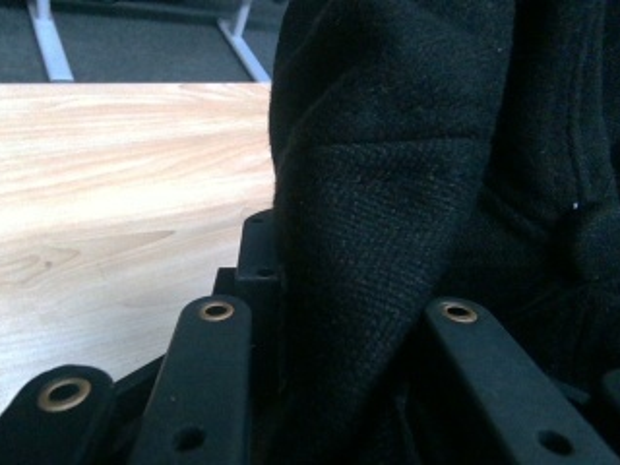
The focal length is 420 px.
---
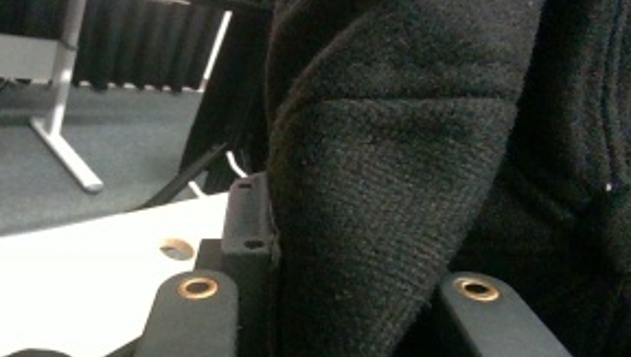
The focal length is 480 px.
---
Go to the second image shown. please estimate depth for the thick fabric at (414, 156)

About 7.5 cm from the camera.

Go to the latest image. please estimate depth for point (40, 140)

Around 169.1 cm.

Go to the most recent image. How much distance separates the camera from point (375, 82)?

I'd estimate 7.6 cm.

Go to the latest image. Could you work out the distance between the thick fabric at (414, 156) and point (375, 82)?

Around 1.3 cm.

